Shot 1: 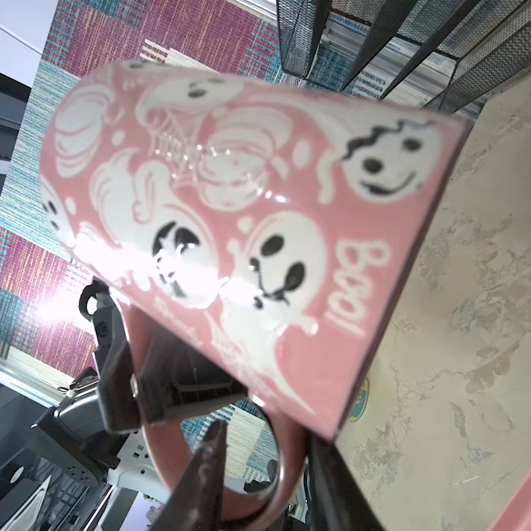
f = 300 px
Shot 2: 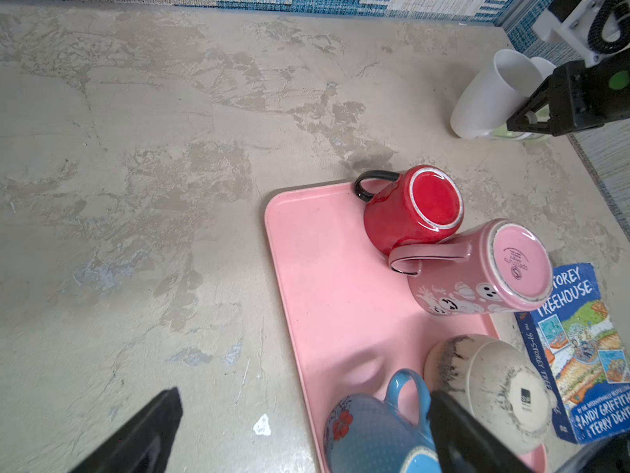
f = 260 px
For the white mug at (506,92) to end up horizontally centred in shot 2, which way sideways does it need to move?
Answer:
left
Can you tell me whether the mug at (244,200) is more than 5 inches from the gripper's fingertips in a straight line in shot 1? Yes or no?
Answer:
no
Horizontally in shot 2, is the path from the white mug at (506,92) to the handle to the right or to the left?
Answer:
left
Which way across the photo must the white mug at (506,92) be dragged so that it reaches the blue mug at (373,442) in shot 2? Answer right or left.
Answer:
left
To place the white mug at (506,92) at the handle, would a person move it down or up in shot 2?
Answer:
down
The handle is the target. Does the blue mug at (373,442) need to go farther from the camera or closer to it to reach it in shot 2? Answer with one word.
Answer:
farther
